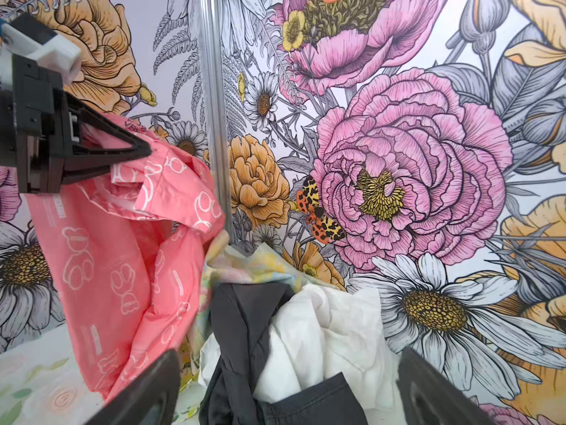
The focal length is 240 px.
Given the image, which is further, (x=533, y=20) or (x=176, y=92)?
(x=176, y=92)

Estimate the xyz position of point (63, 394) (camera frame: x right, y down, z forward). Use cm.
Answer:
(-37.7, 29.2, 40.4)

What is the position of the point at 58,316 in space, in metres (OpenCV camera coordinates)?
(-0.494, 0.214, 0.526)

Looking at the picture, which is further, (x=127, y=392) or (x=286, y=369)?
(x=286, y=369)

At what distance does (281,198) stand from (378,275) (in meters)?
0.301

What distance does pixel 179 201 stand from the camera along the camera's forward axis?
0.278 metres

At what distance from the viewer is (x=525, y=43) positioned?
10.99 inches

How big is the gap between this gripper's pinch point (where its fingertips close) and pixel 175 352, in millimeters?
44

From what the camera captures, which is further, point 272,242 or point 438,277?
point 272,242

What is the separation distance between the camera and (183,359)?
418 millimetres

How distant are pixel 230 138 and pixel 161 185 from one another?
1.562 ft

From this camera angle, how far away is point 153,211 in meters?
0.267

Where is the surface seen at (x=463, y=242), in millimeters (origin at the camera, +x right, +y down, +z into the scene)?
(289, 46, 369)

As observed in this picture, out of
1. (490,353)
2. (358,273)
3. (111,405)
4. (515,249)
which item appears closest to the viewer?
(111,405)

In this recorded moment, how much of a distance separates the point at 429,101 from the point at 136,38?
0.569 m

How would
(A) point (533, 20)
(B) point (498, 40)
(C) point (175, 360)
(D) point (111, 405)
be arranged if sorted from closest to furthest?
(D) point (111, 405) → (C) point (175, 360) → (A) point (533, 20) → (B) point (498, 40)

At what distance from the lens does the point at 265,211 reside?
0.698 metres

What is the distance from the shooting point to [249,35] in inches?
21.88

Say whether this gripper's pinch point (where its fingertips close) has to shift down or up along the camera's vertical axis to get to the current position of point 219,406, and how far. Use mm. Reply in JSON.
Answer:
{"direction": "down", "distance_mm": 167}

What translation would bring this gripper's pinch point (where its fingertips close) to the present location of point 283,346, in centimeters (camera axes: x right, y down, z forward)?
(-0.1, 14.2, 27.3)

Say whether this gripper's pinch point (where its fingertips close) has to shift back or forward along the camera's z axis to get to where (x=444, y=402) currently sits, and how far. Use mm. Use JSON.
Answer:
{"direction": "back", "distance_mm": 29}

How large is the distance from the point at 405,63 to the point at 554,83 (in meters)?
0.173

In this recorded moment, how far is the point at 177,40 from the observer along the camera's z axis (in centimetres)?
56.2

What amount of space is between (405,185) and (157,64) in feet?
1.912

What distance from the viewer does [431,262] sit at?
1.347 ft

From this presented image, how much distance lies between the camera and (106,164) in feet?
0.809

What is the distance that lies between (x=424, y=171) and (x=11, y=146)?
0.485 m
